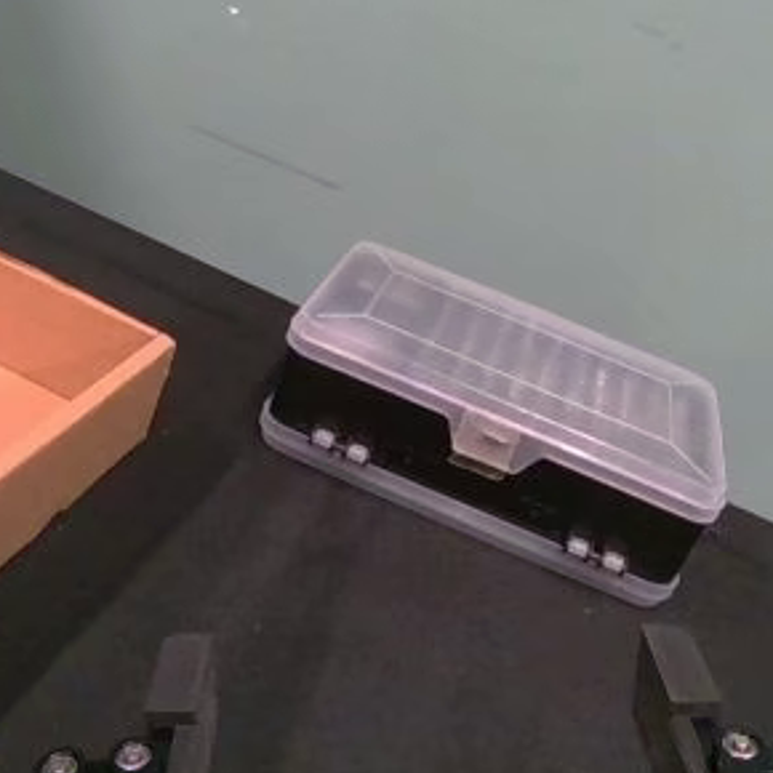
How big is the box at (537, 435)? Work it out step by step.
Physical size ≈ 15.2 cm
Edge pixels: (288, 331), (719, 511)
Size in the image = √((719 − 288)² + (511 − 331)²) = 467 px
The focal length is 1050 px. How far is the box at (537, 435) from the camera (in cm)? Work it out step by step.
Depth = focal length × physical size / size in the image = 1050 × 15.2 / 467 = 34.2 cm
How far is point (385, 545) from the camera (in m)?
0.34
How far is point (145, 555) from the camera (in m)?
0.30
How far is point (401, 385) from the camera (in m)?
0.34
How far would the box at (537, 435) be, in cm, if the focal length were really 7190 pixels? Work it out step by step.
Depth = focal length × physical size / size in the image = 7190 × 15.2 / 467 = 234.0 cm
